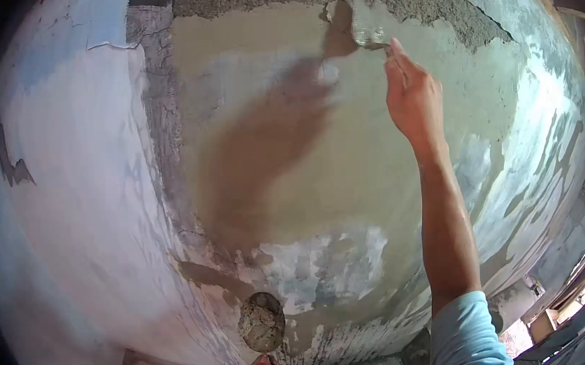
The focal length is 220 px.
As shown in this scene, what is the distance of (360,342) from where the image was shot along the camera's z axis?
1041 mm

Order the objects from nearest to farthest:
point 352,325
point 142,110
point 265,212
point 142,110 → point 265,212 → point 352,325

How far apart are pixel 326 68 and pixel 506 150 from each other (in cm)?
63.1

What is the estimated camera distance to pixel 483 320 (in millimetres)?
159

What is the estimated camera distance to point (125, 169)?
40.3 centimetres

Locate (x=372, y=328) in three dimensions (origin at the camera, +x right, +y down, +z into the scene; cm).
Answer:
(42.9, 80.5, 95.0)

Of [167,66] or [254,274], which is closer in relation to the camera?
[167,66]

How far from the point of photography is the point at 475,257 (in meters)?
0.225

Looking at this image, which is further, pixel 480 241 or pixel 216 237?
pixel 480 241

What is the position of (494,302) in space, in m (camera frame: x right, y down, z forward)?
(1.802, 1.067, 1.099)

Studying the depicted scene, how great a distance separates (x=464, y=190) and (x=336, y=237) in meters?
0.420

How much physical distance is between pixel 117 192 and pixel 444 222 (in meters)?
0.687

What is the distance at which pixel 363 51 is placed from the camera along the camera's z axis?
32.6 cm

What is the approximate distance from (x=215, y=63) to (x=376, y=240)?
1.926 feet

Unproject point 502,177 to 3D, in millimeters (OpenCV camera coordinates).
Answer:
(726, -30, 499)

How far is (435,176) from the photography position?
0.791ft

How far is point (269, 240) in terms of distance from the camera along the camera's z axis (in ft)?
1.784

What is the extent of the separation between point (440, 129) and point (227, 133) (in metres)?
0.352

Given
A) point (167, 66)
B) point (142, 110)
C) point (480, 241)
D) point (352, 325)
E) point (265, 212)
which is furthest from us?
point (352, 325)

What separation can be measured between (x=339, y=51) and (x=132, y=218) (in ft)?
2.046

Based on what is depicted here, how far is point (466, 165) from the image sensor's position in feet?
1.508

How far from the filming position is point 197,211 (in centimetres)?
48.1

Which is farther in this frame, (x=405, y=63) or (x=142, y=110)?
(x=142, y=110)
